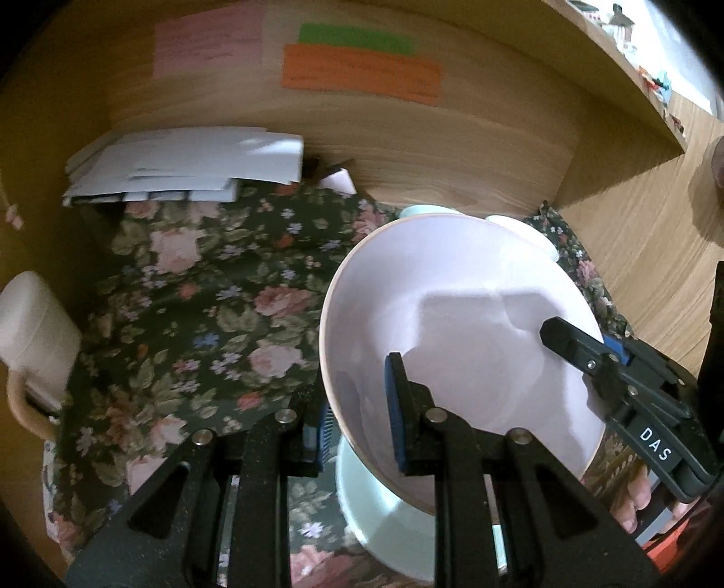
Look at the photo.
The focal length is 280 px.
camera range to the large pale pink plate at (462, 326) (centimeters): 16.1
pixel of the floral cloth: (204, 317)
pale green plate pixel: (385, 520)
